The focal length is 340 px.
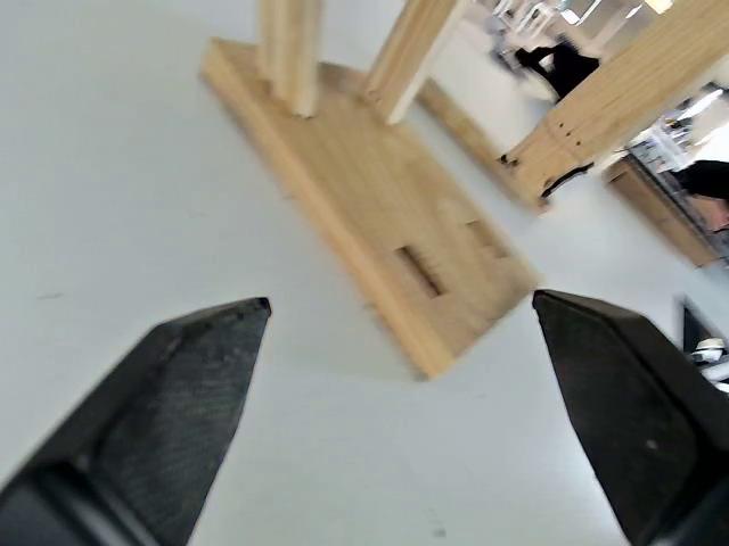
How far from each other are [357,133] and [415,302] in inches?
5.65

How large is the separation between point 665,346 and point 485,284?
173 mm

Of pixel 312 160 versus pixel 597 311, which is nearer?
pixel 597 311

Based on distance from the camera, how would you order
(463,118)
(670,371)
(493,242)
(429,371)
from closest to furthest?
(670,371) → (429,371) → (493,242) → (463,118)

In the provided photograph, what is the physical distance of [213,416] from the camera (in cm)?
7.2

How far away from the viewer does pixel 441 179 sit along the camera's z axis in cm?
28.6

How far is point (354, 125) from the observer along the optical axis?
25.7 cm

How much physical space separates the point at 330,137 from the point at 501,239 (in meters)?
0.155

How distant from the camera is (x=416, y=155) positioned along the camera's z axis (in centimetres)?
28.7

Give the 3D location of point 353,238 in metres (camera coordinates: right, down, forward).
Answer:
(-0.016, -0.029, 0.188)

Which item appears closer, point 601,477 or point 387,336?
point 601,477

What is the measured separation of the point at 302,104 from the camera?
0.214 metres

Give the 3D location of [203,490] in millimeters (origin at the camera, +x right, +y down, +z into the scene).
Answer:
(-35, 40, 68)

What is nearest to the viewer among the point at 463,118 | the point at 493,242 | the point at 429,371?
the point at 429,371

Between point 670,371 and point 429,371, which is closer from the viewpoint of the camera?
point 670,371

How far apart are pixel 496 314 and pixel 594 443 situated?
14.9 centimetres

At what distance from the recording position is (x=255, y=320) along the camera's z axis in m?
0.091

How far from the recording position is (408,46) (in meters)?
0.246

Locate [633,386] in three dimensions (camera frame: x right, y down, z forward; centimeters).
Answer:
(4.3, 1.7, 6.0)

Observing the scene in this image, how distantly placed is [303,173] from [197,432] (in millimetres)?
161

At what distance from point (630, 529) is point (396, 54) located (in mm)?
291

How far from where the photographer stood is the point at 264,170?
0.208 meters

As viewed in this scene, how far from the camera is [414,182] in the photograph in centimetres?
26.0
